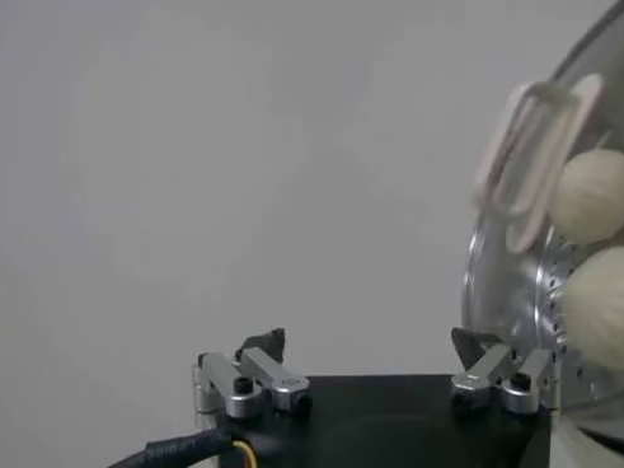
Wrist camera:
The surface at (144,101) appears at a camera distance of 61.6 cm.
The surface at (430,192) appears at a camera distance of 59.0 cm.
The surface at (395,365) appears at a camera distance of 60.9 cm.
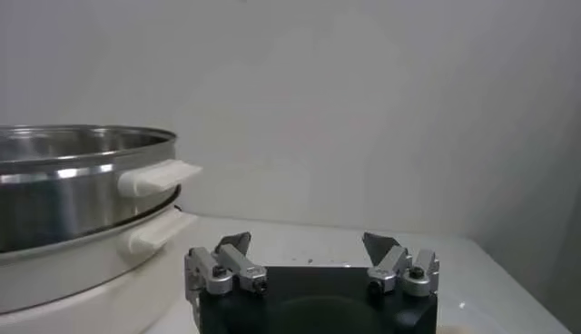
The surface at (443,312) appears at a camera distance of 41.4 cm.
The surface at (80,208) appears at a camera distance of 25.7 cm.
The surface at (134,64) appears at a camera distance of 64.9 cm.
